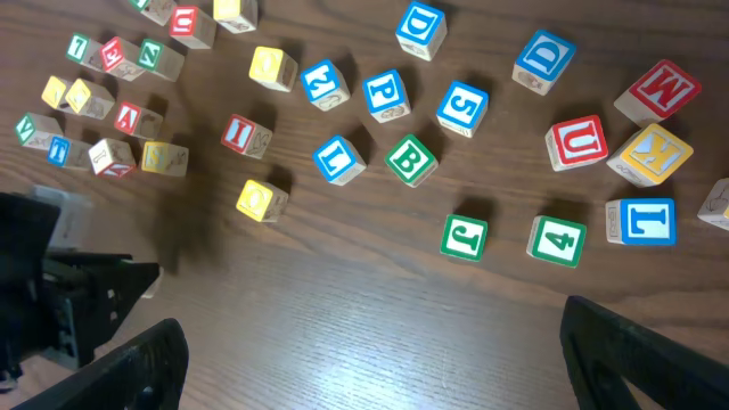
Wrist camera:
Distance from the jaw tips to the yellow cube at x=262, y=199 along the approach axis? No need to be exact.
23 cm

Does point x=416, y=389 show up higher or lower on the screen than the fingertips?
lower

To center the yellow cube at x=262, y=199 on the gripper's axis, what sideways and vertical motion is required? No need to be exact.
left 9 cm; down 6 cm

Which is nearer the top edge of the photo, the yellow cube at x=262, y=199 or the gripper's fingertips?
the yellow cube at x=262, y=199

